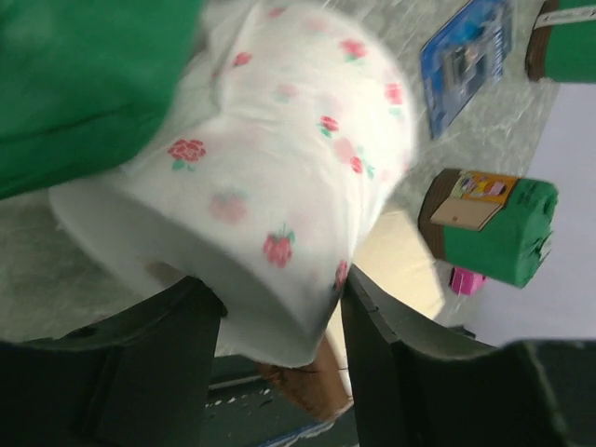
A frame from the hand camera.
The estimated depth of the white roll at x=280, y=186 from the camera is 0.106 metres.
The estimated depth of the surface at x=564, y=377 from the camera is 0.031 metres.
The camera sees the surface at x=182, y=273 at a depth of 0.122 metres.
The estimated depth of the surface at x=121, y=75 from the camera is 0.073 metres.
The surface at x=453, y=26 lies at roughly 0.350 metres from the camera.
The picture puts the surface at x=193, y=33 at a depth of 0.081 metres.
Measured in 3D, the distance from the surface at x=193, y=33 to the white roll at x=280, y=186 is 0.045 metres.
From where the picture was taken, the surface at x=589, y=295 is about 0.640 metres away.
